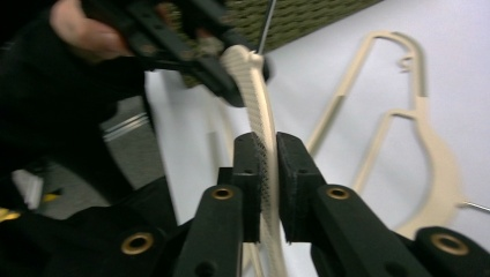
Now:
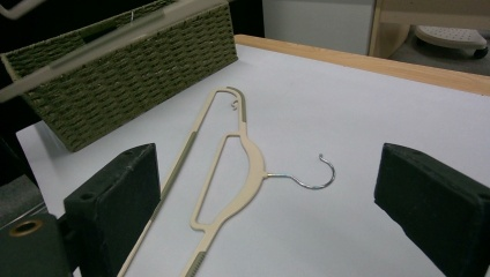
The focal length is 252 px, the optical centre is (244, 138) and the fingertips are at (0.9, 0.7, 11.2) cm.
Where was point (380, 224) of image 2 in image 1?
out of view
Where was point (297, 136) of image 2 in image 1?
out of view
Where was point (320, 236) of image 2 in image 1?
out of view
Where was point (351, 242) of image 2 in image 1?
out of view
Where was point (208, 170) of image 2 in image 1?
[361, 161]
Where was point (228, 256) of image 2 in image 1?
out of view
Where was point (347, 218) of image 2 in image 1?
out of view
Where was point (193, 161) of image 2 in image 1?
[338, 140]
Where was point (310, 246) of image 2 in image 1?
out of view
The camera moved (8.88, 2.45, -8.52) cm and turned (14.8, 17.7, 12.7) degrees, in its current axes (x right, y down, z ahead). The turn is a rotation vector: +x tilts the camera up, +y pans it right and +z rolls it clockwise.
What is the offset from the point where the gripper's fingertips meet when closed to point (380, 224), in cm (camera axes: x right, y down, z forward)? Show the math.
Same point in image 1: out of view, so can't triangulate
Depth: about 23.3 cm
Right of the camera: about 12.7 cm
Down from the camera: about 8.1 cm
Offset = (right, down, depth) - fingertips = (12.7, 8.1, 23.3) - (0.9, 0.7, 11.2) = (11.8, 7.4, 12.1) cm
Between the fingers? no
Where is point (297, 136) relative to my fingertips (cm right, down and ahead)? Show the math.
Same point in image 1: out of view, so can't triangulate
Depth: about 34.2 cm
Right of the camera = (x - centre x) * depth / focal length = (297 - 244) * 34.2 / 252 = 7.2 cm
Down from the camera = (y - centre y) * depth / focal length = (136 - 138) * 34.2 / 252 = -0.3 cm
Offset = (right, down, depth) - fingertips = (7.2, -0.3, 34.2) - (0.9, 0.7, 11.2) = (6.3, -1.0, 23.0) cm
Between the fingers? no
